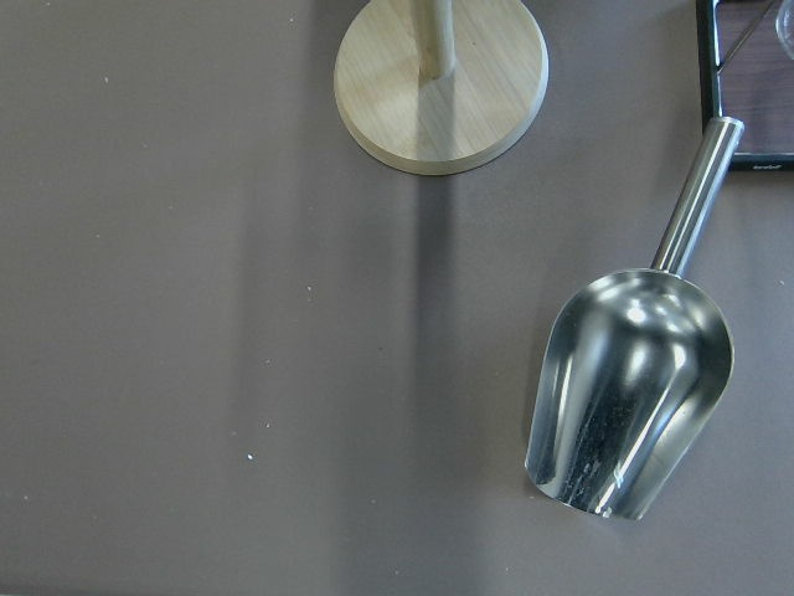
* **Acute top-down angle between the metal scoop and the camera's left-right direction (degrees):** 64
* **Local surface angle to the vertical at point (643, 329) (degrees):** 66
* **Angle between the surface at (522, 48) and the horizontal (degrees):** 1
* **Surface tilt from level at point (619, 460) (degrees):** 15
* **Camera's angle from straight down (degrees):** 13
